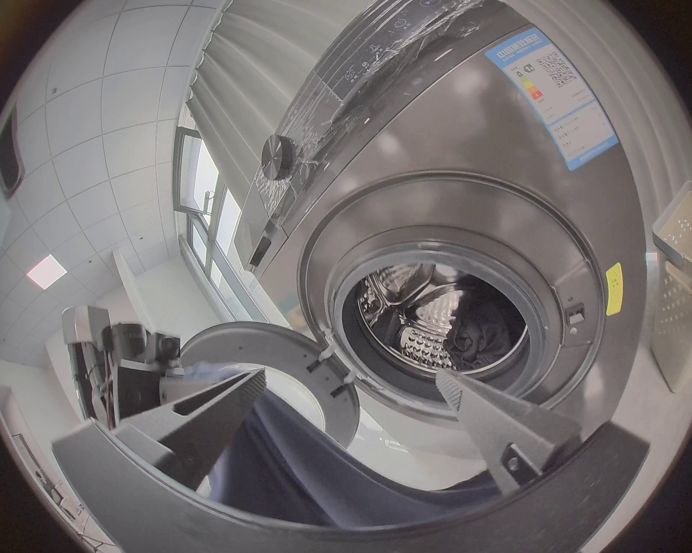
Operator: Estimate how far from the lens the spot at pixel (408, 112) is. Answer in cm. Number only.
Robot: 12
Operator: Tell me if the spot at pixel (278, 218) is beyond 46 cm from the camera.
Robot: no
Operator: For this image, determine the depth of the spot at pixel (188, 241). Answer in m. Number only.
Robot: 3.09
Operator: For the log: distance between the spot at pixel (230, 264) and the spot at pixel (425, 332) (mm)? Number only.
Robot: 2758
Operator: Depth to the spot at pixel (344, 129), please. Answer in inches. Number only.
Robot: 6
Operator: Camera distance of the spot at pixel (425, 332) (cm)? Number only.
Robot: 56
